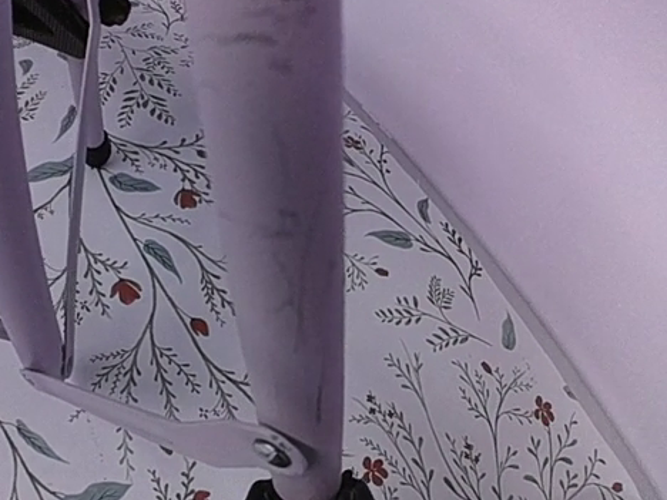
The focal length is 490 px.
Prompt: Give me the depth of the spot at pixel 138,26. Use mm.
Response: 381 mm.

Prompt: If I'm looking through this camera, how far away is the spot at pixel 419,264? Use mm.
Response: 313 mm.

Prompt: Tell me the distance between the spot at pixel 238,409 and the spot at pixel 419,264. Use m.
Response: 0.155 m.

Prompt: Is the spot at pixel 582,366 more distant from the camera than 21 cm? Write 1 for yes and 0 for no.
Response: 1

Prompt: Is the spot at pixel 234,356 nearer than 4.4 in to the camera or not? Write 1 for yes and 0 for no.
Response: 0

